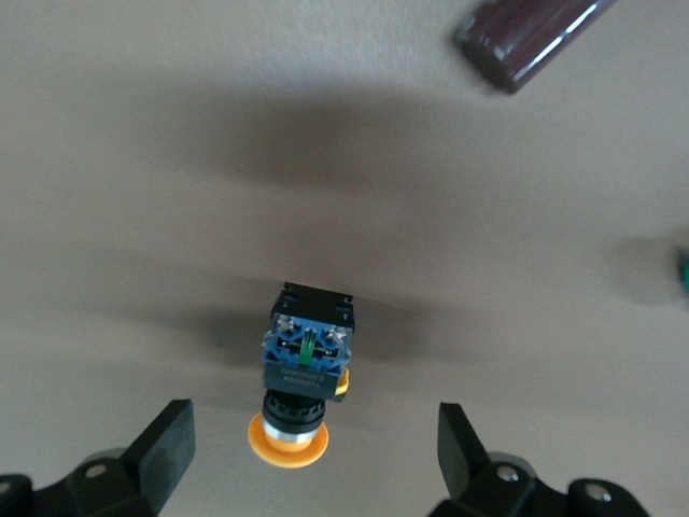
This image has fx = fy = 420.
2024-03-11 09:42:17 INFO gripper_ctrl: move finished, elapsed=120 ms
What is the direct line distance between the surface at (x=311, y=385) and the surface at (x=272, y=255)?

0.060 m

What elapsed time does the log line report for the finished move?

120 ms

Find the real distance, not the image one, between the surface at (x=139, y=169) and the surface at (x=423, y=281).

0.132 m

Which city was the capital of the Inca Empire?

The capital of the Inca Empire was Cusco.

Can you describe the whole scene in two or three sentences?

A switch-like part with a yellow-orange round cap, a blue middle and a black end lies on a plain greyish surface with soft shadows. Two black gripper fingers reach in from the bottom corners. A glossy dark brown rounded object is cut off at the top right, and a small dark and green item just shows at the right edge.

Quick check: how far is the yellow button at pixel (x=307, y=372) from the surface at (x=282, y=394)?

0.021 m

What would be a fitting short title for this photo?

Push-button switch on a pale surface

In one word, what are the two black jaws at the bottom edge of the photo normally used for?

Gripping

